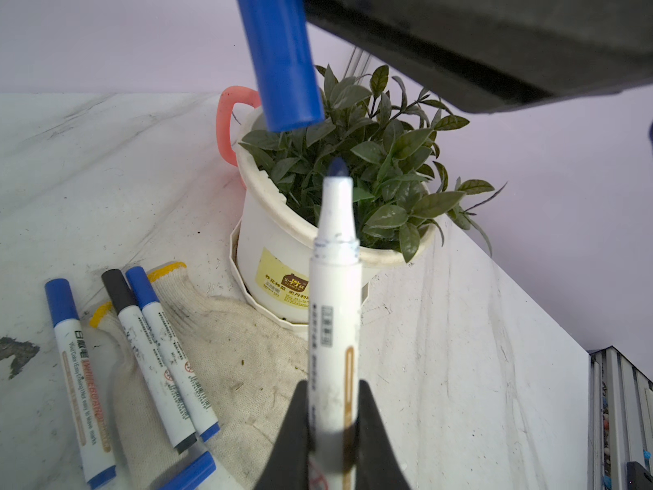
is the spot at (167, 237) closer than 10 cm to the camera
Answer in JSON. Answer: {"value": false}
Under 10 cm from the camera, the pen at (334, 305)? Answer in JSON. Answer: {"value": true}
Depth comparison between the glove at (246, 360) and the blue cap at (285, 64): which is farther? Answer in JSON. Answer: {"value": "glove"}
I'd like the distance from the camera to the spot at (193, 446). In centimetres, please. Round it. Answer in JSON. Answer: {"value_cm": 20}
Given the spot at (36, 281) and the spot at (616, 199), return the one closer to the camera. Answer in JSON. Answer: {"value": "spot at (36, 281)"}
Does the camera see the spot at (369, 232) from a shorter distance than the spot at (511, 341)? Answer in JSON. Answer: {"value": true}
